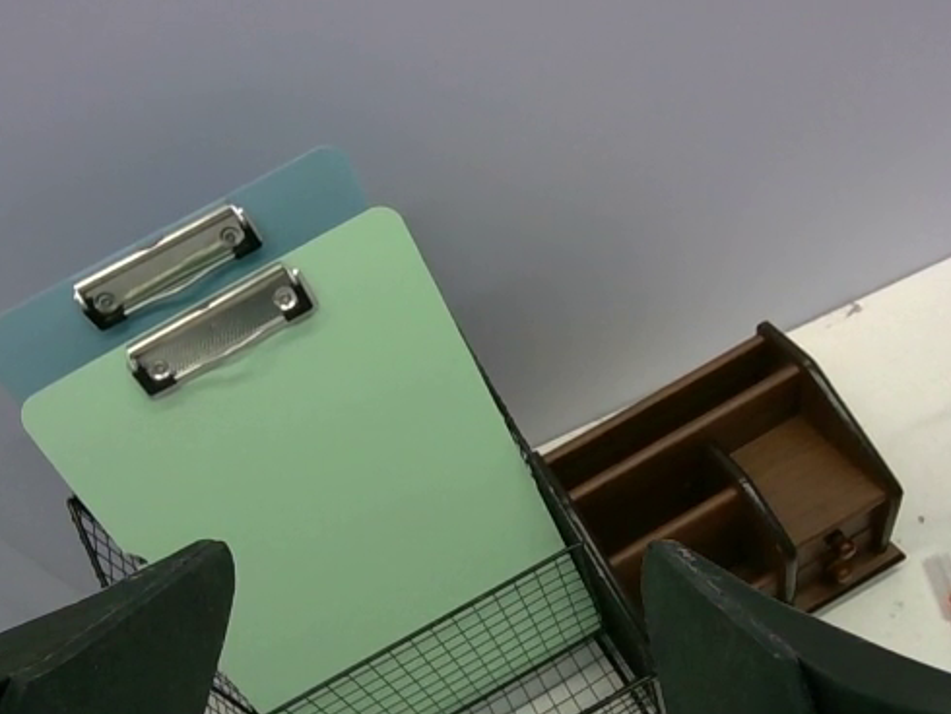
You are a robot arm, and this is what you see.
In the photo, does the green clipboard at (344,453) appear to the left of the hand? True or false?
true
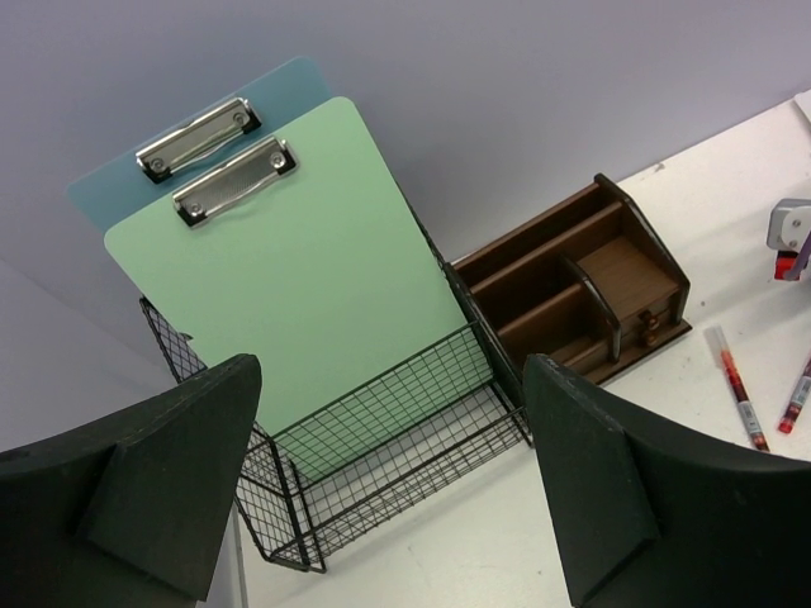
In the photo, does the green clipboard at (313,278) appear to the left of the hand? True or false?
true
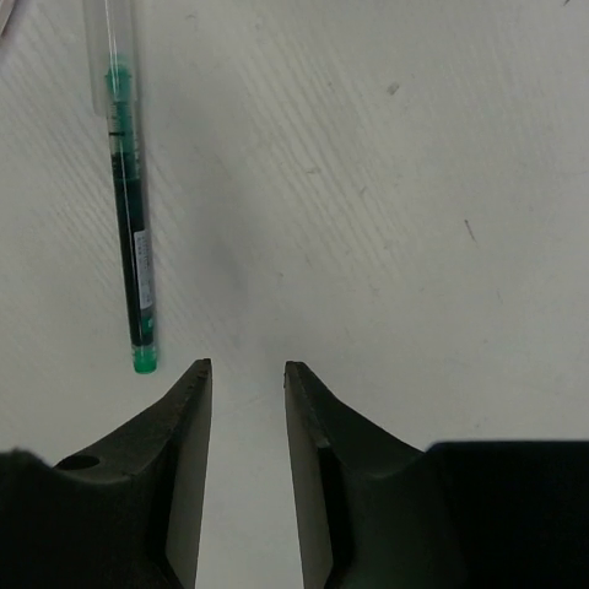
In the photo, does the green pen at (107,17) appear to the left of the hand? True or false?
true
